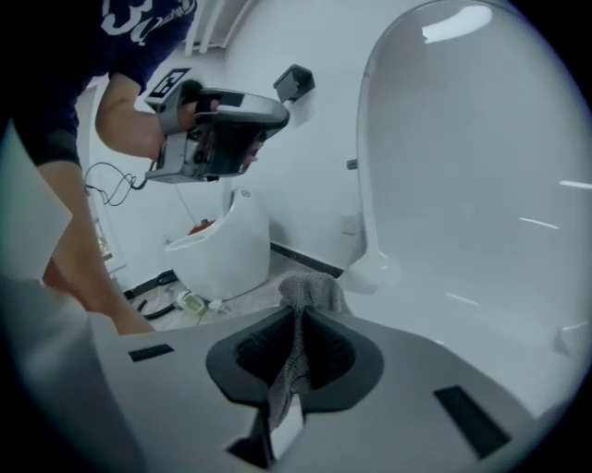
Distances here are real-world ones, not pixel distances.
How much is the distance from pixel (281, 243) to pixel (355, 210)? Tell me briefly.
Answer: That's roughly 0.707m.
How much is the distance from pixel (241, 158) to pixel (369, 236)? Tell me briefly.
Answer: That's roughly 0.191m.
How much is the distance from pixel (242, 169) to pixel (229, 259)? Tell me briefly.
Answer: That's roughly 0.638m.
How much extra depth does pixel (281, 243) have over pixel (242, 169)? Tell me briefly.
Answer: Pixel (281, 243) is 0.977m farther back.
